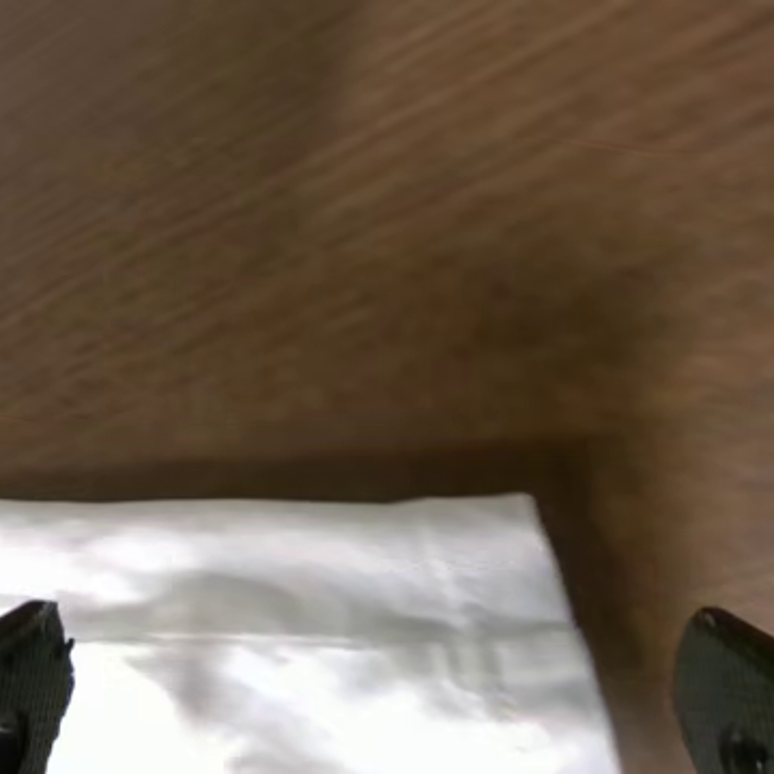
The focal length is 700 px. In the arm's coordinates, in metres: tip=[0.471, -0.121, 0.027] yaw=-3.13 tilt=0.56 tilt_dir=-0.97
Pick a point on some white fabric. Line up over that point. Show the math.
White fabric: at (319, 637)
Spot straight below the gripper: (434, 580)
Error right in the picture ≈ -0.023 m
Error up in the picture ≈ -0.014 m
Picture right, in the arm's axes = (cos(yaw), sin(yaw)) = (cos(-3.13), sin(-3.13)) = (-1.000, -0.012)
Picture up, in the arm's axes = (-sin(yaw), cos(yaw)) = (0.012, -1.000)
Move = error right * picture right + error up * picture up = -0.023 * (-1.000, -0.012) + (-0.014) * (0.012, -1.000) = (0.023, 0.014) m
New position = tip + move = (0.471, -0.121) + (0.023, 0.014) = (0.494, -0.107) m
Distance to move = sqrt(0.023^2 + 0.014^2) = 0.027 m
Already lined up (within 0.02 m)? 0.027 >= 0.02, so no
